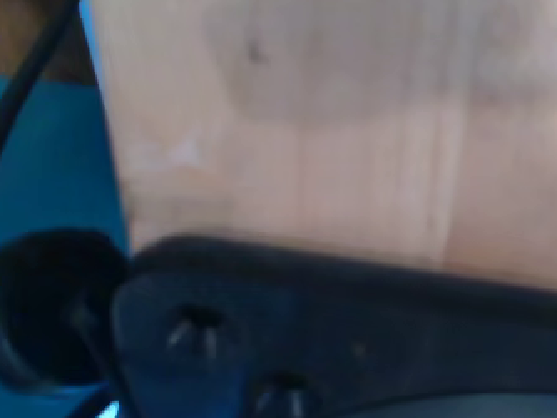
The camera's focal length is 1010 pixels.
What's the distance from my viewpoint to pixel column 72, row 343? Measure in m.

0.151m

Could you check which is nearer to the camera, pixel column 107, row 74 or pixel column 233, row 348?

pixel column 107, row 74

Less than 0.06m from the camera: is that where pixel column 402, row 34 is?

no

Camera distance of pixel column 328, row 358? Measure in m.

0.141m

